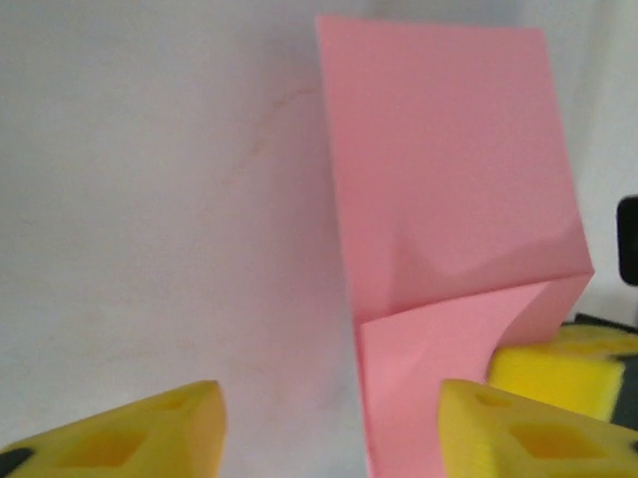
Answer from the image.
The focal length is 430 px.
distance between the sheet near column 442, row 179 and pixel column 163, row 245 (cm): 9.6
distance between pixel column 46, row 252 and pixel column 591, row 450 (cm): 13.0
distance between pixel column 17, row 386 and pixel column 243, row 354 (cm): 8.3
